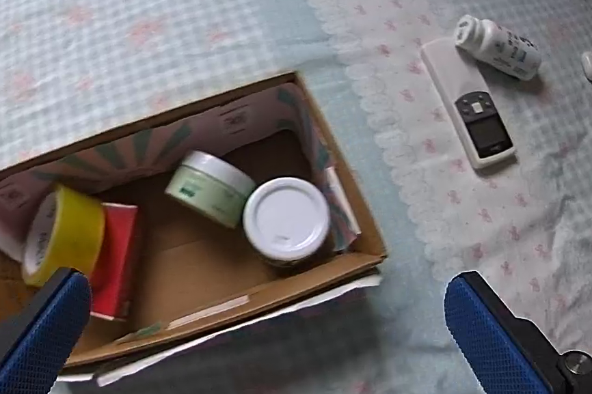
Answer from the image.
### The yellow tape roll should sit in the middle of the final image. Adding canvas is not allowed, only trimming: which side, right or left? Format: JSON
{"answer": "right"}

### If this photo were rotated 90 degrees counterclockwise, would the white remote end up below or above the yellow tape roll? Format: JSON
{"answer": "above"}

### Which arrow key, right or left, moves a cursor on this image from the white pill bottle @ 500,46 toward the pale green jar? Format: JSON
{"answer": "left"}

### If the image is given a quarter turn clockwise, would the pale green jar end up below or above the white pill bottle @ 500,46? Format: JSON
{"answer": "above"}

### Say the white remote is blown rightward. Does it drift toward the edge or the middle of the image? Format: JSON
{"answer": "the edge"}

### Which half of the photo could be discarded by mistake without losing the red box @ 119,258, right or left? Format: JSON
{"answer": "right"}

